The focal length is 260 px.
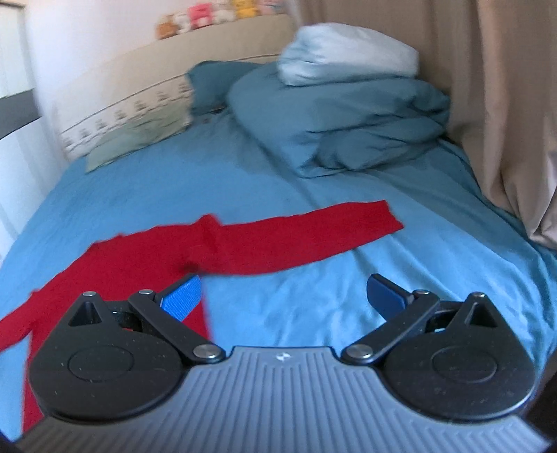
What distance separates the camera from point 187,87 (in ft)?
4.71

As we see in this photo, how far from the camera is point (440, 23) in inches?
17.78

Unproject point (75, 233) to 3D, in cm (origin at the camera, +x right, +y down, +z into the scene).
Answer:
(-70.5, 5.1, 67.2)

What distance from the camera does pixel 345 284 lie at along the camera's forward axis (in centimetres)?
38.9

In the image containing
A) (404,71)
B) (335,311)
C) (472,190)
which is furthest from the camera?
(404,71)

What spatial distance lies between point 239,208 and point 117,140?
3.336ft

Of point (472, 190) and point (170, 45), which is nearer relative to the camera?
point (472, 190)

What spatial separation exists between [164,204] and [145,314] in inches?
27.33

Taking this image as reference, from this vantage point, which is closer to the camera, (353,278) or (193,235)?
(353,278)

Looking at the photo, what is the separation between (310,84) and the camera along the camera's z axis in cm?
64.5

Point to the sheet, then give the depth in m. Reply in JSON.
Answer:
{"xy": [348, 296], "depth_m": 0.370}

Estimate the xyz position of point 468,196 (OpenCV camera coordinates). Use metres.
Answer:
(0.403, -0.048, 0.454)

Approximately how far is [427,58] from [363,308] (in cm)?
74.3

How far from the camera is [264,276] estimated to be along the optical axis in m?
0.43

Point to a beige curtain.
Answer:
(487,87)

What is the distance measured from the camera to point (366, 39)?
1.772ft

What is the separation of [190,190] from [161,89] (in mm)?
1117

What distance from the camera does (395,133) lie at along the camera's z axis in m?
0.57

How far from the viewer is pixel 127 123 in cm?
135.4
